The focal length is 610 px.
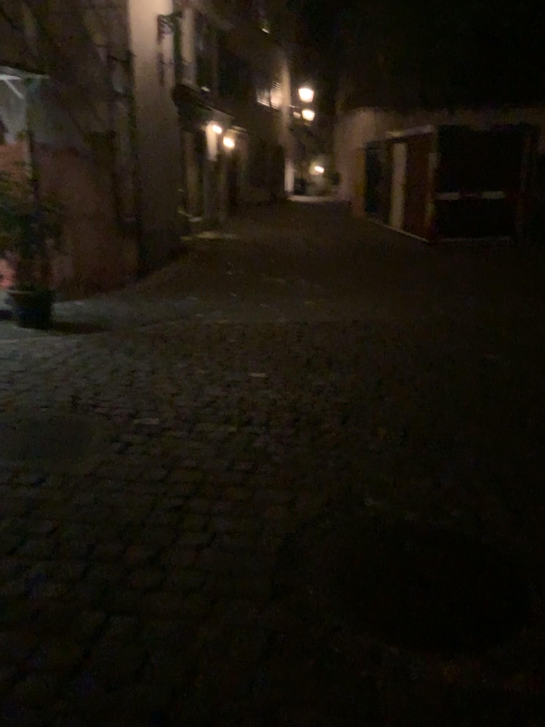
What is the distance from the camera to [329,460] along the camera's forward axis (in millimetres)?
3262

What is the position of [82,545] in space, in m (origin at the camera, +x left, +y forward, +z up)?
(0.77, 2.46, -0.77)

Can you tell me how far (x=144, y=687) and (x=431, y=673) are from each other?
843 millimetres

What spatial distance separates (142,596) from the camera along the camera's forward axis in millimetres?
2145

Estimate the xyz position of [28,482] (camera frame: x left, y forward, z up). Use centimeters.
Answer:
(120, 299, -63)

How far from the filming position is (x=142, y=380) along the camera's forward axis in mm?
4727

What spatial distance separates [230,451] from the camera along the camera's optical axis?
3.35m

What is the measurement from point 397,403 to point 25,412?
249 centimetres

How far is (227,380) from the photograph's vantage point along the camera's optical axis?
4.74 m

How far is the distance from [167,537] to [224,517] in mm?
274

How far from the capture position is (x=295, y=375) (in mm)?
4926

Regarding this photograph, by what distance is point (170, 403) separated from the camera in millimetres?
4172

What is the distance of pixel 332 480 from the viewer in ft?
9.94

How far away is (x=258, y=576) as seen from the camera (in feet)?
7.41

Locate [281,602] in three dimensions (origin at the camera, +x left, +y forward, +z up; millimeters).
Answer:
(-34, 2115, -859)
